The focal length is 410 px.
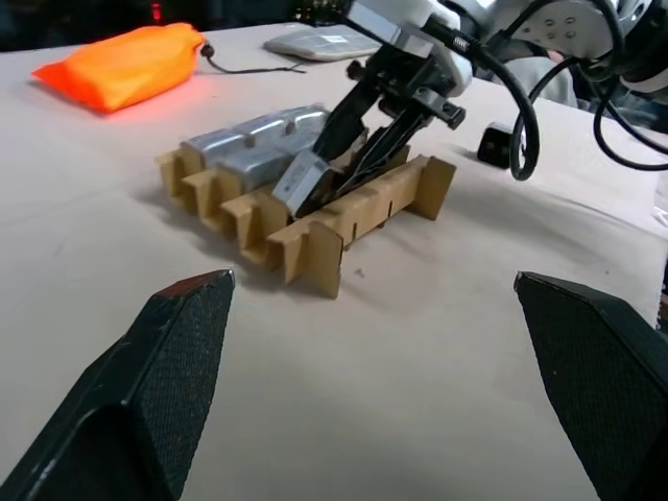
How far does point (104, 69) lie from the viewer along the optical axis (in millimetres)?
431

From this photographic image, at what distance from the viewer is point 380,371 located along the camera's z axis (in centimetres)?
22.2

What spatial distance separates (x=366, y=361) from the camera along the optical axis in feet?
0.741

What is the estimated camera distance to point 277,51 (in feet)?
2.297

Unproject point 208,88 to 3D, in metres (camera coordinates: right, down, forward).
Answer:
(-0.165, -0.221, 0.541)

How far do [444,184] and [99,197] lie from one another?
271 mm

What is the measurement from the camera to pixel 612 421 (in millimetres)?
68

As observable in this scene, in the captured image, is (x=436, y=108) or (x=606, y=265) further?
(x=606, y=265)

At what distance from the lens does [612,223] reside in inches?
14.99

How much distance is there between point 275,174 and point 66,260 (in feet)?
0.482

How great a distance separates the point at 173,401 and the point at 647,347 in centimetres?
7.6

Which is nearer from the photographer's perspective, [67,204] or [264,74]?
[67,204]

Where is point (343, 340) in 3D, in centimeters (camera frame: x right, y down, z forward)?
(0.6, 4.9, 23.6)

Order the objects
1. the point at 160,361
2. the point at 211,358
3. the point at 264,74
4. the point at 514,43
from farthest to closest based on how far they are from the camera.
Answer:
the point at 264,74, the point at 514,43, the point at 211,358, the point at 160,361

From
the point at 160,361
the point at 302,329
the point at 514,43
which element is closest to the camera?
the point at 160,361

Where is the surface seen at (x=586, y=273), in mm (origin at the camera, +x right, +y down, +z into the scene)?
(195, 15, 315)

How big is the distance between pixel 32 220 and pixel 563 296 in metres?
0.332

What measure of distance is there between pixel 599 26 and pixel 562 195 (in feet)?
0.593

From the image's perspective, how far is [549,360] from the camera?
8.6 cm

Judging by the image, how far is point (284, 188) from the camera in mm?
260

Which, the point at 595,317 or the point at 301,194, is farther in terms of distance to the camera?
the point at 301,194

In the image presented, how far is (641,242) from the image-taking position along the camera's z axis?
0.360m

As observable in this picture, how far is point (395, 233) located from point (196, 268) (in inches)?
5.97
